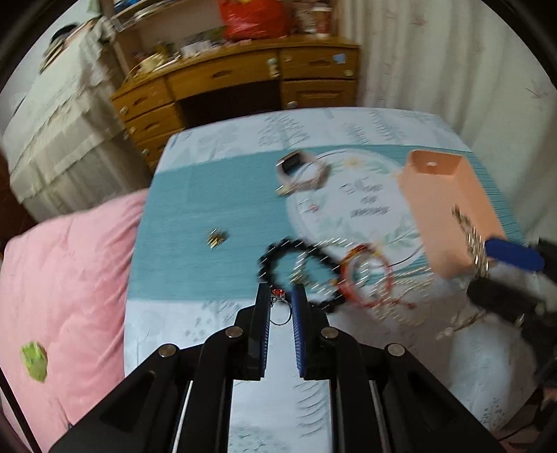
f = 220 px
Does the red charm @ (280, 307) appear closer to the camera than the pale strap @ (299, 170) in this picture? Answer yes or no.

yes

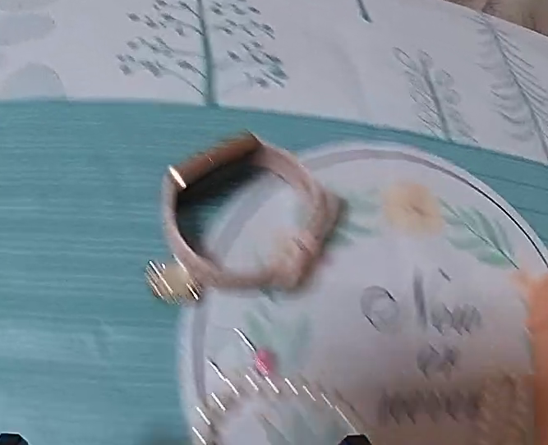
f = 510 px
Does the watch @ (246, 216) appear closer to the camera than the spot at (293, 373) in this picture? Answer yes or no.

no

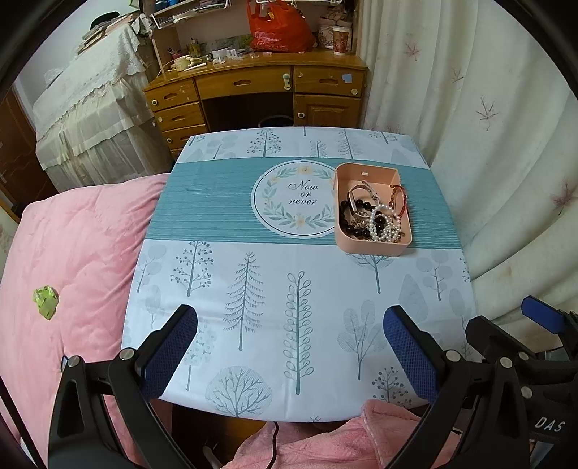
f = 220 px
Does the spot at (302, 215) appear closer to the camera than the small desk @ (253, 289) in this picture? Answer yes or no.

no

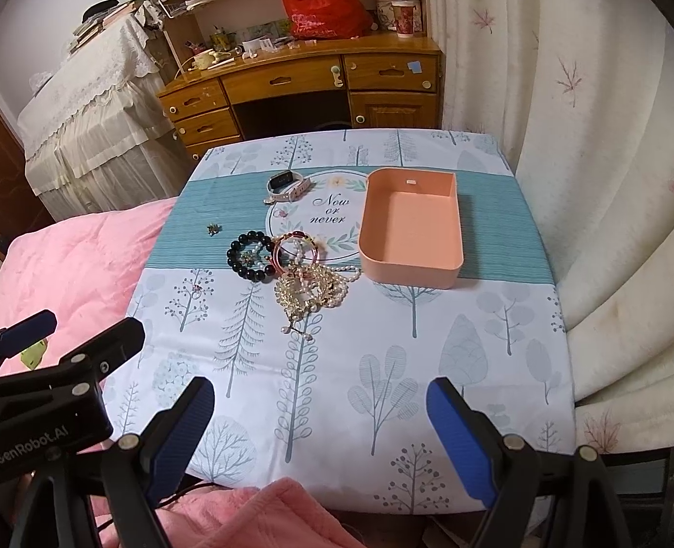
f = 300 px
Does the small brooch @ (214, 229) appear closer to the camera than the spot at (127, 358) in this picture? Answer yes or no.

no

